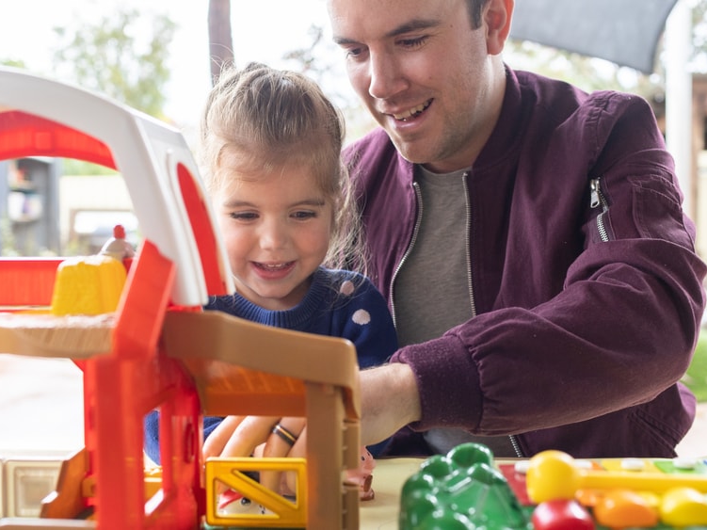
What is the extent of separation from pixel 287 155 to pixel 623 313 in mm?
535

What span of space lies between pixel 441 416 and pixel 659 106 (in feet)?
19.2

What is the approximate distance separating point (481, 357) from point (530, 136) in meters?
0.67

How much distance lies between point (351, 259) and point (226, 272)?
834 millimetres

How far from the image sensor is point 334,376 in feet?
1.89

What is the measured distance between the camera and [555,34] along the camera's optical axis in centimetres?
306

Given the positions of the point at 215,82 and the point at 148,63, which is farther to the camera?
the point at 148,63

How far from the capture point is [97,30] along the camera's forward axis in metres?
7.12

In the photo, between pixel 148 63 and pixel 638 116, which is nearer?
pixel 638 116

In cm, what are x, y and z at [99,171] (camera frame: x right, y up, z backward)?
(-301, 111, -933)

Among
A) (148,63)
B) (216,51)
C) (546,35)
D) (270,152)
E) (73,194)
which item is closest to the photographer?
(270,152)

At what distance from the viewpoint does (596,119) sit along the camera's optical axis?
1.26 metres

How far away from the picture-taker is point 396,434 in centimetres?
136

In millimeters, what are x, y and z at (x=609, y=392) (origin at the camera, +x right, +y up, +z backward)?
(296, -147, -881)

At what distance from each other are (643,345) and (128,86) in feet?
23.3

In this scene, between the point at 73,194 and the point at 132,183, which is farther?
the point at 73,194

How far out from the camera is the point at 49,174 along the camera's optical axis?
1012 cm

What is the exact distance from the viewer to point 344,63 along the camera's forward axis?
1443 mm

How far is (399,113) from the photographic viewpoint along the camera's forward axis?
1377mm

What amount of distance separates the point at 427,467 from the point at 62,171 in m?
10.6

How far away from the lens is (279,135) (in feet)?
3.78

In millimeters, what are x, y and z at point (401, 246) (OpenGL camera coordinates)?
(94, 37, -1517)

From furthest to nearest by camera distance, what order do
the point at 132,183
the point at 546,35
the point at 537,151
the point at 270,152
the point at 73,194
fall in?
the point at 73,194 → the point at 546,35 → the point at 537,151 → the point at 270,152 → the point at 132,183
